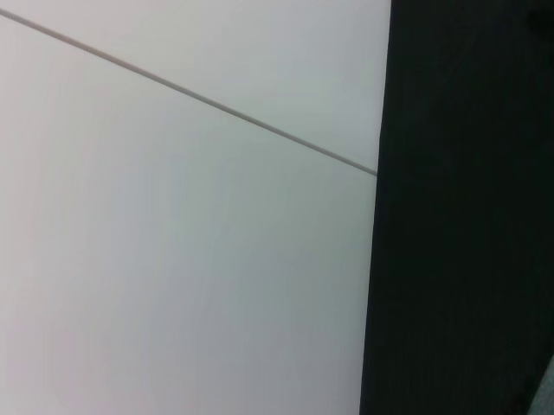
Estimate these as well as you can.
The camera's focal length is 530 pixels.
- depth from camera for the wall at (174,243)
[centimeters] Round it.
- The wall at (174,243) has a depth from the camera of 41 cm.
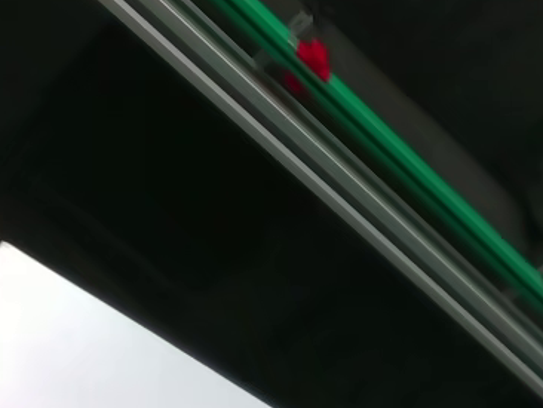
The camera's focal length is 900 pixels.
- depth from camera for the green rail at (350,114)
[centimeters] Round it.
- The green rail at (350,114) has a depth from the camera of 215 cm.
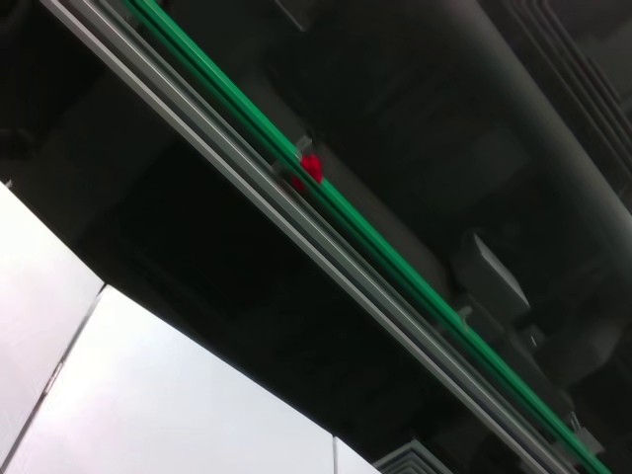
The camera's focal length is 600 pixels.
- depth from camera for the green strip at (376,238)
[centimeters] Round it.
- The green strip at (376,238) has a depth from the camera of 226 cm.
